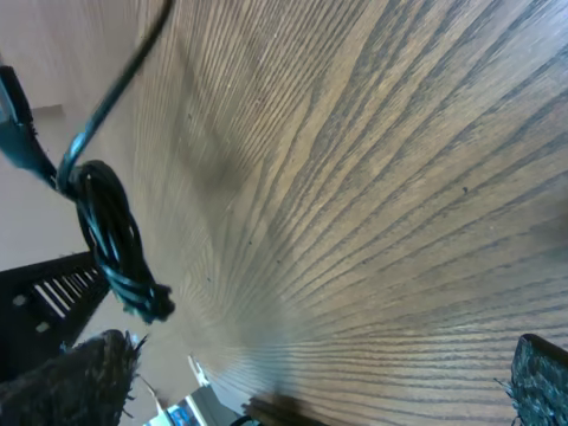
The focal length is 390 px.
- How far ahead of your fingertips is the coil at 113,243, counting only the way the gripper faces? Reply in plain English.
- The along-axis distance from the fingertips to the coil at 113,243 works out to 10.9 centimetres.
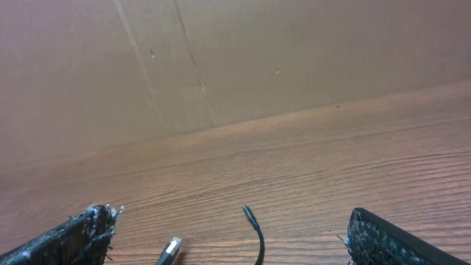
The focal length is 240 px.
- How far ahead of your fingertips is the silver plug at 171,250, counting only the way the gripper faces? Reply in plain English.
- The along-axis distance from the fingertips to the silver plug at 171,250 works out to 13.2 centimetres.
